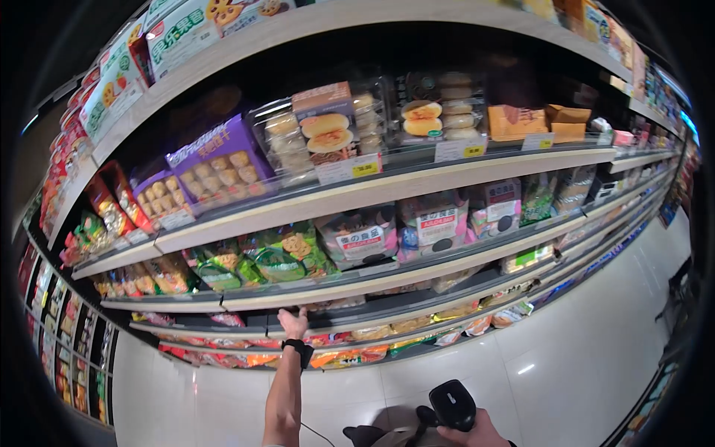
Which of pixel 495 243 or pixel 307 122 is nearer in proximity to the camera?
pixel 307 122

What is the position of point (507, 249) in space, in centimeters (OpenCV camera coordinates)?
(38.7, 7.4, 51.1)

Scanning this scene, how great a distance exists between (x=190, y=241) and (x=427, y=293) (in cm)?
72.4

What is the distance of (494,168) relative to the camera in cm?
32.9

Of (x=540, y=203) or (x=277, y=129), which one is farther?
(x=540, y=203)

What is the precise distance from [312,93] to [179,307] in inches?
32.89

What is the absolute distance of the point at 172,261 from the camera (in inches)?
20.15

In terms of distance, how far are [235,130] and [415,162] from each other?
0.878 ft

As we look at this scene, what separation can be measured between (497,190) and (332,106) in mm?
401

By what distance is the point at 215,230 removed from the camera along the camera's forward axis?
349mm

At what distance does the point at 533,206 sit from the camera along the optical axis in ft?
1.63

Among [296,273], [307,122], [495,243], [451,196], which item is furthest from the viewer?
[495,243]

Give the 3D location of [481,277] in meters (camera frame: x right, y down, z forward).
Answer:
(0.449, 0.207, 0.749)

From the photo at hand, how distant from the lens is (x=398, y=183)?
1.093 feet

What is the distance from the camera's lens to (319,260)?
0.47 meters

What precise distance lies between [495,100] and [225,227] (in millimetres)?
513

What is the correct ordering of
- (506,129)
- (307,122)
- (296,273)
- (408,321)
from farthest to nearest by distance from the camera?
(408,321)
(296,273)
(506,129)
(307,122)

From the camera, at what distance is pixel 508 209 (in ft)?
1.52

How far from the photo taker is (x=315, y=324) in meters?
1.00

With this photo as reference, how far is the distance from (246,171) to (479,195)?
466mm

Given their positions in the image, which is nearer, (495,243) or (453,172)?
(453,172)

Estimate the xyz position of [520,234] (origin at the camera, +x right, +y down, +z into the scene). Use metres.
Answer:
(0.440, 0.034, 0.521)

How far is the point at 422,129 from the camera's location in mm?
328
